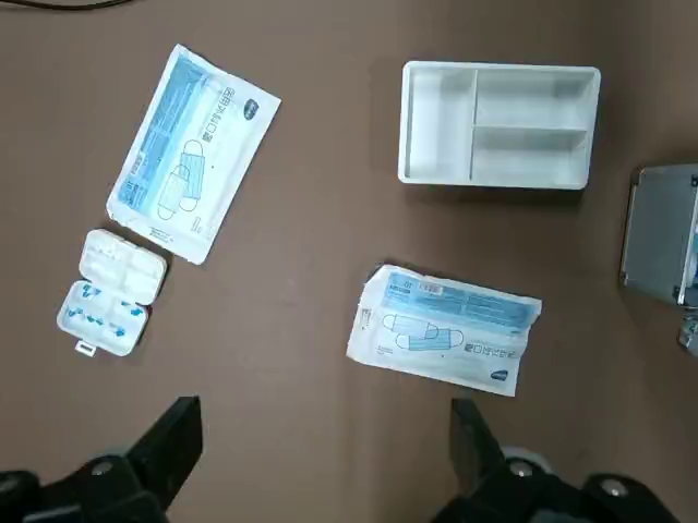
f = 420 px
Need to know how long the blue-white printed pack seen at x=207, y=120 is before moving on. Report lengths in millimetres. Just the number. 240
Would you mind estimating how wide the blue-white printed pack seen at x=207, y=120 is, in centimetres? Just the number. 14.6
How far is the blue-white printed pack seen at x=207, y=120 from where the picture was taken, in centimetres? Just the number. 54.1
